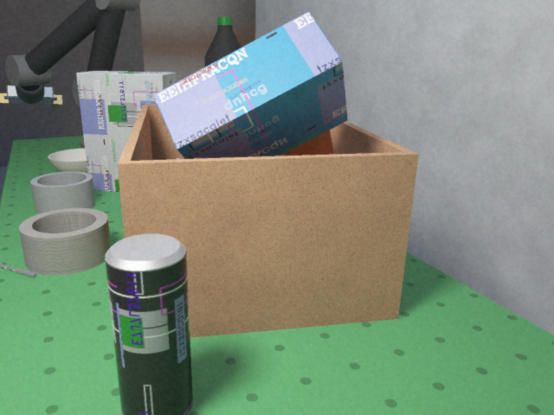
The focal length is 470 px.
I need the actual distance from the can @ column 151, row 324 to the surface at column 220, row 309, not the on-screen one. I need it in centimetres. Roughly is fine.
14
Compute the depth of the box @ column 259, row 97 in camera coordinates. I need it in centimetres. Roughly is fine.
40
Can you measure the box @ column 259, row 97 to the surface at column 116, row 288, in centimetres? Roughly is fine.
20
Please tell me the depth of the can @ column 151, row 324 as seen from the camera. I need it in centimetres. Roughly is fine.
30
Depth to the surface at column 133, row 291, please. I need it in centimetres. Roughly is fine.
29
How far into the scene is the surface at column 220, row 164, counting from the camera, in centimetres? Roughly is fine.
39
